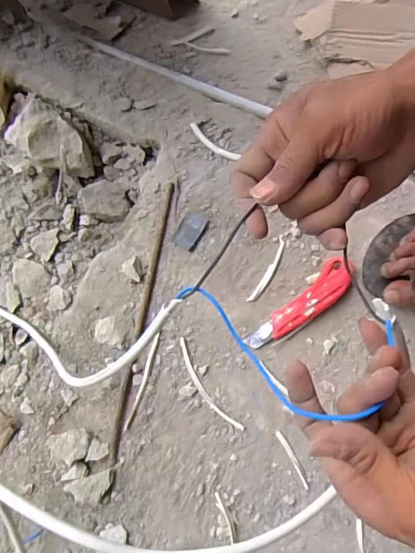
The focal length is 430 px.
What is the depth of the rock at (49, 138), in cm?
60.2
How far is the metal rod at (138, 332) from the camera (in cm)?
54.4
